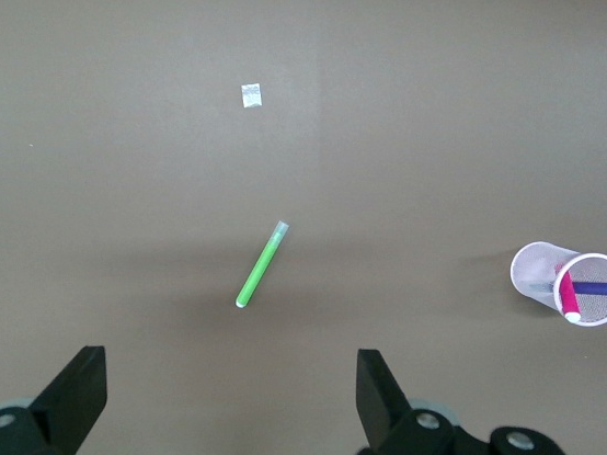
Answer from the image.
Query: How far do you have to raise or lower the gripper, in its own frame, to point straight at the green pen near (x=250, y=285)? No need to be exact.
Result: The gripper should go 0.10 m down.
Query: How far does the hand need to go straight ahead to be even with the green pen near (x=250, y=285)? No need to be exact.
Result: The green pen near (x=250, y=285): 0.41 m.
